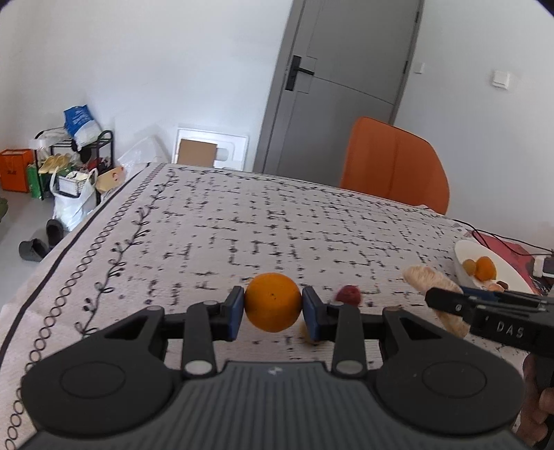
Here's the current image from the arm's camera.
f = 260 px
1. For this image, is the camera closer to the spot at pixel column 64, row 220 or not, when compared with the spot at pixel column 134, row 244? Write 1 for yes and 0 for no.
0
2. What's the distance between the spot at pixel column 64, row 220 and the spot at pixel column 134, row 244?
1486 millimetres
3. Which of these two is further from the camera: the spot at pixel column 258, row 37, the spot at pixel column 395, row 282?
The spot at pixel column 258, row 37
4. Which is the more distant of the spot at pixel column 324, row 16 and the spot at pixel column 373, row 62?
The spot at pixel column 373, row 62
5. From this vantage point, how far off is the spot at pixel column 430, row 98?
1203 millimetres
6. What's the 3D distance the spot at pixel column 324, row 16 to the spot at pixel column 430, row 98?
833 millimetres
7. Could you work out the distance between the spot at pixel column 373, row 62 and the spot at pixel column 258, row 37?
763 millimetres
